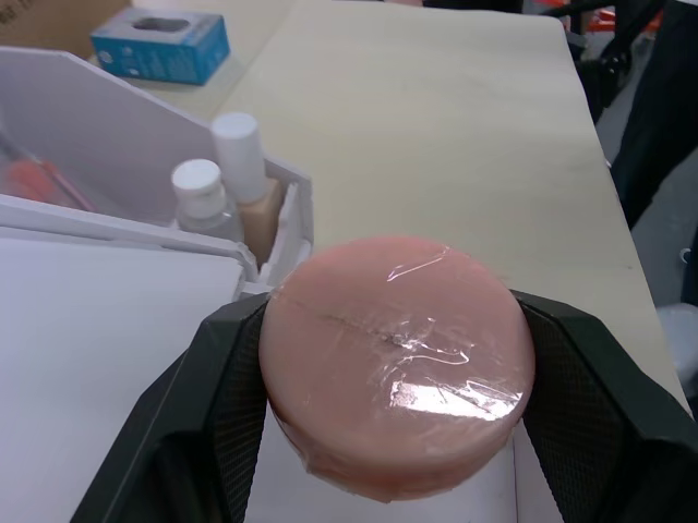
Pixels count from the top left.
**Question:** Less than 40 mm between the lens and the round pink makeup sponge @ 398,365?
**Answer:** no

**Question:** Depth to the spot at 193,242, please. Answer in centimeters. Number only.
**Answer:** 16.6

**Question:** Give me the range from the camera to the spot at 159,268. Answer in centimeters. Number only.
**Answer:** 16.0

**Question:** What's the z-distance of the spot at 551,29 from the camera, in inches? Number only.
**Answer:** 24.2

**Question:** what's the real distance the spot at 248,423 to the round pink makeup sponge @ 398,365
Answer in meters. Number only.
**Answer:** 0.029

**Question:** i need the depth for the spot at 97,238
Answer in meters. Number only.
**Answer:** 0.168

